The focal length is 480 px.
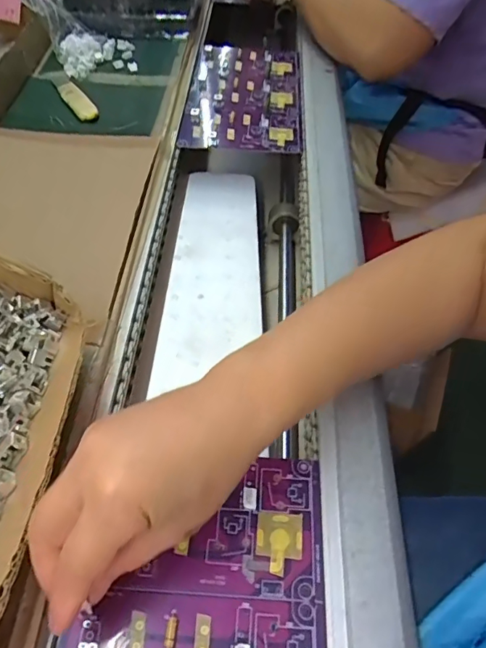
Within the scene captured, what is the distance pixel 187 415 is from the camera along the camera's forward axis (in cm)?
23.5

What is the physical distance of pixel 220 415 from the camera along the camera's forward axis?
235mm

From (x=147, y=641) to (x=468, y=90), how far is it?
792 mm

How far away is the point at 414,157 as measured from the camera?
794mm

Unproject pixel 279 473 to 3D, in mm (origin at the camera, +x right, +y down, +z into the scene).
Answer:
(24, 100, 319)

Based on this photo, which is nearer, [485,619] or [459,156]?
[485,619]

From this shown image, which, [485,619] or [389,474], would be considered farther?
[485,619]

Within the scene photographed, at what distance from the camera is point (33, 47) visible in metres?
0.637

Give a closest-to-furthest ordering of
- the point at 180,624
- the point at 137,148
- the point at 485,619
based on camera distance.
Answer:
the point at 180,624 → the point at 485,619 → the point at 137,148

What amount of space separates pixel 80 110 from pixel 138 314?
31.5 cm

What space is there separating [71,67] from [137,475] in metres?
0.629

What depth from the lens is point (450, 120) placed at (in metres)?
0.748

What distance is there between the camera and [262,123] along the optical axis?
1.936 ft

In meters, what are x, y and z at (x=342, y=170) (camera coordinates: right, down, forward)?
(0.111, -0.171, 0.532)

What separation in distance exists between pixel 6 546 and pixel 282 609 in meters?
0.153

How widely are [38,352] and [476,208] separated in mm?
922

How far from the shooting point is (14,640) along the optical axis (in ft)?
0.819

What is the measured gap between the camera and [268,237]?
60.0cm

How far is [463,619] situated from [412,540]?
0.230ft

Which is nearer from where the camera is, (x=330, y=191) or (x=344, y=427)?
(x=344, y=427)

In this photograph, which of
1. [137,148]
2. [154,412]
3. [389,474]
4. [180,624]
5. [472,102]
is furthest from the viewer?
[472,102]

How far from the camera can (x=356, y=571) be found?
0.896 feet

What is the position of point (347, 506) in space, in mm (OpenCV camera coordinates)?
(65, 113, 296)
